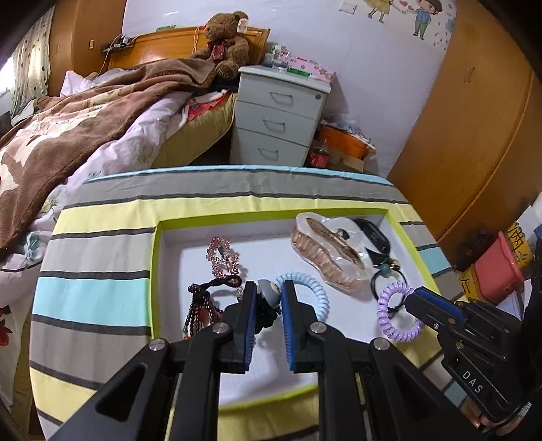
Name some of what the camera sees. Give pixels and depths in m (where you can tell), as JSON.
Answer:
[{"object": "pink bin", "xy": [498, 271]}, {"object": "grey nightstand", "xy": [278, 122], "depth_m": 0.850}, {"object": "pink sparkly clip", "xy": [222, 256], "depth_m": 0.188}, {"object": "brown blanket", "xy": [85, 129]}, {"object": "wooden wardrobe", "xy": [474, 136]}, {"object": "dark beaded bracelet", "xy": [200, 309]}]

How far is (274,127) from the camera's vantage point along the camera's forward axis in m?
0.871

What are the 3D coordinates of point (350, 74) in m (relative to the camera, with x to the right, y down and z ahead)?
(0.492, -0.954, 0.907)

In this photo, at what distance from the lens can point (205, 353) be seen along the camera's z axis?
0.061m

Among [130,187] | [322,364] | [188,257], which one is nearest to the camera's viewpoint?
[322,364]

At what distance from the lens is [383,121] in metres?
1.056

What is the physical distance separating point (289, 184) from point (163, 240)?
0.187 meters

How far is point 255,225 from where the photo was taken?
20.2 centimetres

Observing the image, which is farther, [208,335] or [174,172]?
[174,172]

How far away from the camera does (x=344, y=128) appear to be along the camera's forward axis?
107.0cm

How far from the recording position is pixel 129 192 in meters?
0.220

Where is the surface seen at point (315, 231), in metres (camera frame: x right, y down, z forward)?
(0.044, -0.002, 0.190)

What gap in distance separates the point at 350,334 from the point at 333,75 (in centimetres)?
120.6

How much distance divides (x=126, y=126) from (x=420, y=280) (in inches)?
28.37

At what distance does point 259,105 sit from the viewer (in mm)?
804

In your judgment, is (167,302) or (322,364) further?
(167,302)

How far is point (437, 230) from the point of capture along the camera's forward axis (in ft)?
2.088

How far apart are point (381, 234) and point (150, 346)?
0.257 metres
